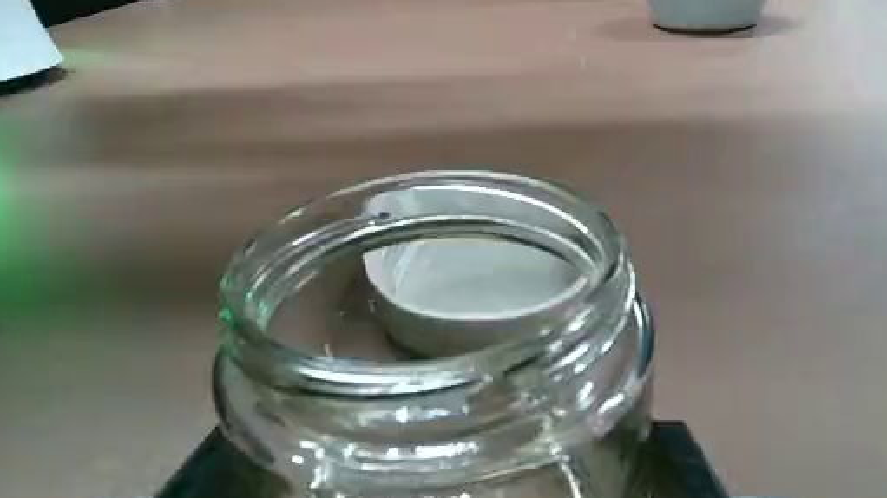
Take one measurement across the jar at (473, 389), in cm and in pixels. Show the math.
Actual size: about 8.7 cm
Opposite edges: (214, 389), (648, 389)
Size in pixels = 648 - 214 = 434 px
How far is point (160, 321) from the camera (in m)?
0.237
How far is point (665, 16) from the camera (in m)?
0.592
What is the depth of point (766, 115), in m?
0.384
